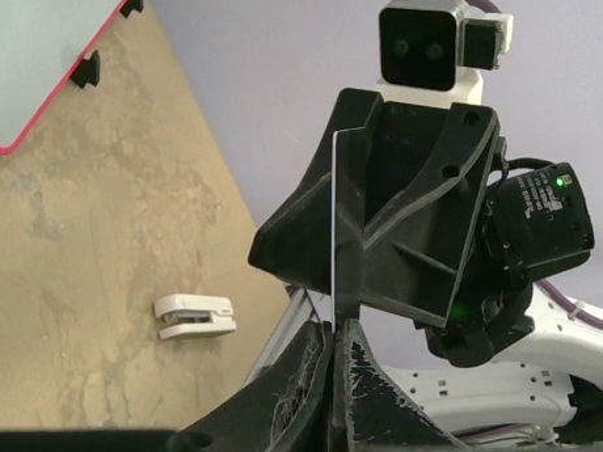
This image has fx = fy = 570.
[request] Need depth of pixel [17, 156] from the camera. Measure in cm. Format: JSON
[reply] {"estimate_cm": 46.1}
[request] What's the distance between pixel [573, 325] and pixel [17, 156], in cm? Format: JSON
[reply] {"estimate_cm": 45.5}
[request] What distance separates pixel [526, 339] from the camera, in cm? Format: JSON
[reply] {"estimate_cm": 40.4}
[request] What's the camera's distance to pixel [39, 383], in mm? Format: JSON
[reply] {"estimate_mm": 408}
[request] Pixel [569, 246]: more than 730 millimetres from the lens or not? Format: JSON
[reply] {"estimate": false}
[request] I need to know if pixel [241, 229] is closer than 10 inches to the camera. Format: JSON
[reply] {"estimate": false}
